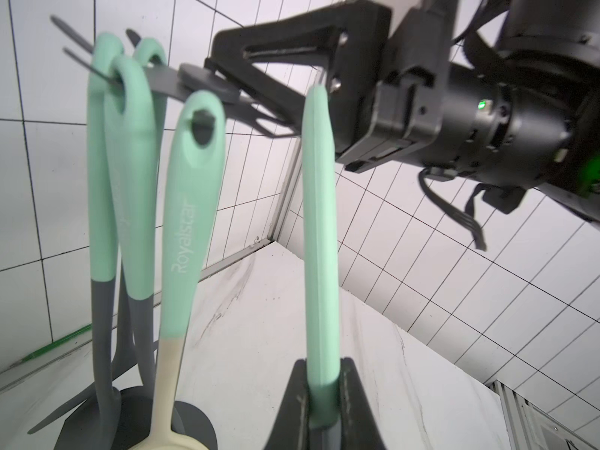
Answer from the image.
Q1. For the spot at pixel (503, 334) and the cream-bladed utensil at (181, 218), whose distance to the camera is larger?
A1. the spot at pixel (503, 334)

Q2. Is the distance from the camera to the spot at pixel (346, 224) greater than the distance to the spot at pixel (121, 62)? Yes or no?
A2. yes

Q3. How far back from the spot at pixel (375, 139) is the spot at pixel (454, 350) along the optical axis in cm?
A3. 50.0cm

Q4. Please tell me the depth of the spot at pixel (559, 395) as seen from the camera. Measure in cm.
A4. 51.2cm

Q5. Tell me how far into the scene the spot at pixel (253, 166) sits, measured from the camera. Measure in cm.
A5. 58.2cm

